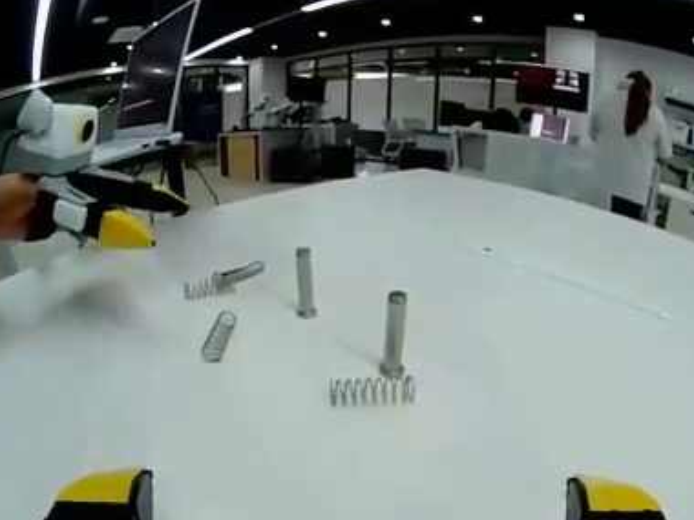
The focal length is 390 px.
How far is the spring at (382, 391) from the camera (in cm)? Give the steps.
Real span ~ 5.3 cm
Endpoints: (331, 393), (415, 390)
Span in the image = sqrt((415 - 331)**2 + (393 - 390)**2) = 84 px
Distance from the camera = focal length * real span / span in the image = 390 * 5.3 / 84 = 24.6 cm
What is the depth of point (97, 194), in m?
0.31
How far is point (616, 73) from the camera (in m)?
3.63
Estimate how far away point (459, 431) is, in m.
0.21
